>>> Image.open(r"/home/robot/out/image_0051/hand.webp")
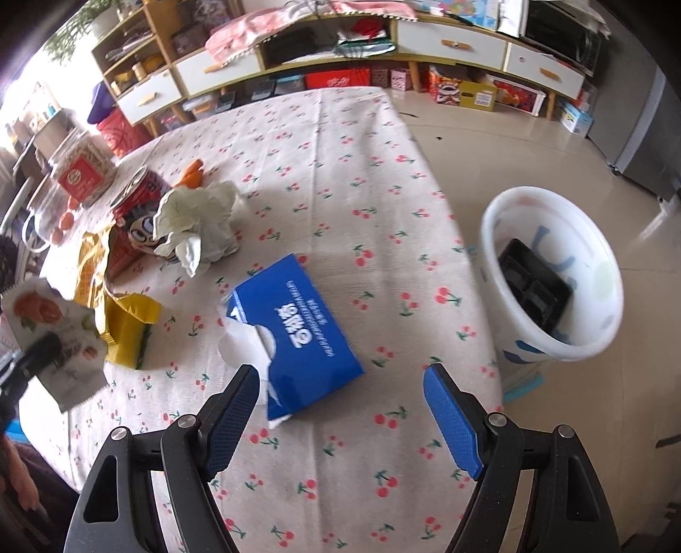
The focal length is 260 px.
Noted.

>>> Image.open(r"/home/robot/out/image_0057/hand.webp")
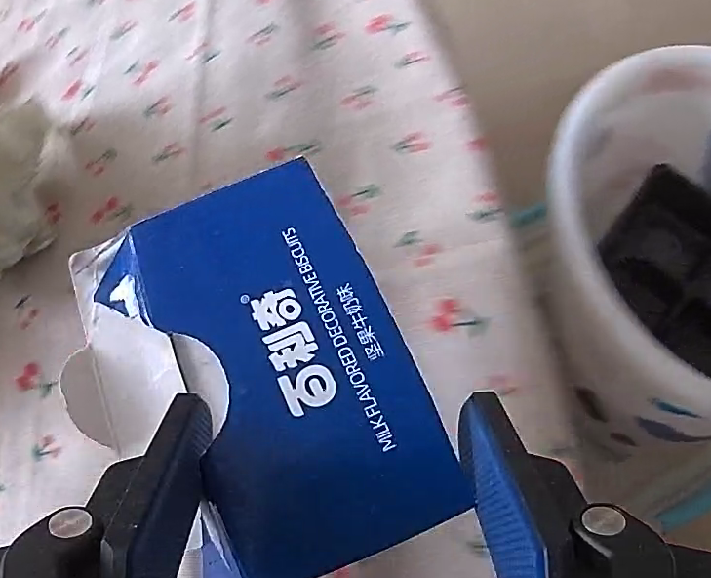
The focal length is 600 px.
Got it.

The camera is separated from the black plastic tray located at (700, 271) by 30.7 centimeters.
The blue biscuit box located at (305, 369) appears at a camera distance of 11.4 centimeters.
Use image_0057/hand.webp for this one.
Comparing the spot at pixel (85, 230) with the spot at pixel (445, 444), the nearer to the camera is the spot at pixel (445, 444).
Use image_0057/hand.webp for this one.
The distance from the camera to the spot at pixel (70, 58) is 27.9 centimeters.
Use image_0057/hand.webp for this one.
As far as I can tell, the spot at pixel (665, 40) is 65.2 centimeters from the camera.
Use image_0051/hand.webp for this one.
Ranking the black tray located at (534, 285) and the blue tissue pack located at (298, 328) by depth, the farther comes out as the black tray.
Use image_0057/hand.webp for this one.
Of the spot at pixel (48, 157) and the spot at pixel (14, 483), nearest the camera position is the spot at pixel (14, 483).
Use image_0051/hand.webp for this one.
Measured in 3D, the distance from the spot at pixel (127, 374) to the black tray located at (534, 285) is 46.0 centimeters.
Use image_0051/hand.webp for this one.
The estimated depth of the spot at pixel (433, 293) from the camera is 17.2 centimeters.
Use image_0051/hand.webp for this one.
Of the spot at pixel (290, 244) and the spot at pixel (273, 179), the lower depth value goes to the spot at pixel (290, 244).
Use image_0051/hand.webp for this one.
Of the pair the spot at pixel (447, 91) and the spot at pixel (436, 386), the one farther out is the spot at pixel (447, 91).
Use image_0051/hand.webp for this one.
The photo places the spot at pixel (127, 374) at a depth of 16.6 centimeters.
